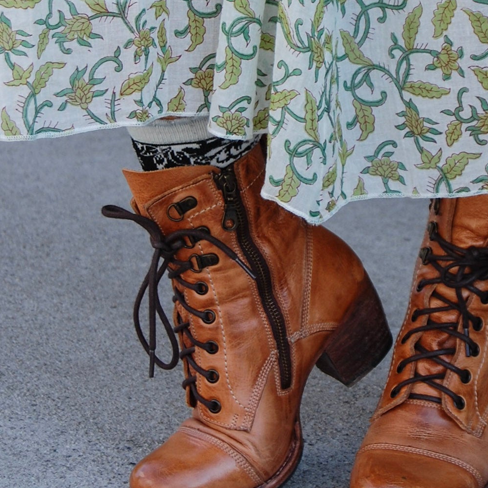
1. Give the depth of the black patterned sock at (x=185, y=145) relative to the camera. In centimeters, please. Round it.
100
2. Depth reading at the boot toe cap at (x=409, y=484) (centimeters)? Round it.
97
